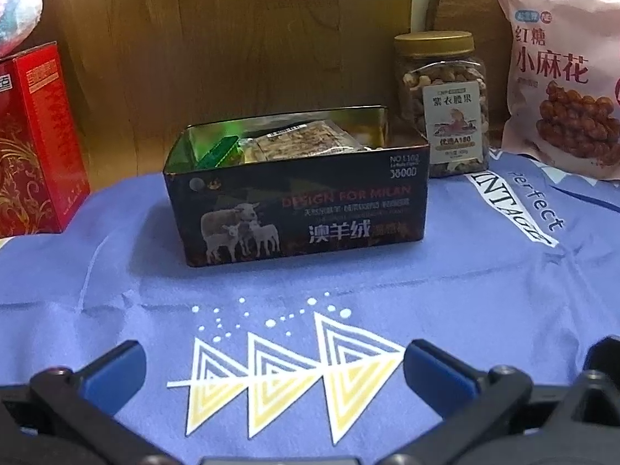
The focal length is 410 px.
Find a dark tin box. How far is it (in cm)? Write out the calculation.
Position in the image: (295, 206)
Edges: (170, 198), (427, 168)
Span in the image = √((427 - 170)² + (198 - 168)²) = 259 px
Actual span ≈ 19.6 cm
Depth = focal length · actual span / span in the image = 410 · 19.6 / 259 = 31.0 cm
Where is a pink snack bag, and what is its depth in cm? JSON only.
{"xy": [587, 54], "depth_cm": 32.1}
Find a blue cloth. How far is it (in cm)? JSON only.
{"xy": [534, 265], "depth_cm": 27.6}
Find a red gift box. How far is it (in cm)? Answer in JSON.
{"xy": [16, 178], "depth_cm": 36.3}
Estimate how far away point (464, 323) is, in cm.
25.3
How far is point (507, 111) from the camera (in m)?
0.461
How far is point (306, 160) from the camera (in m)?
0.287
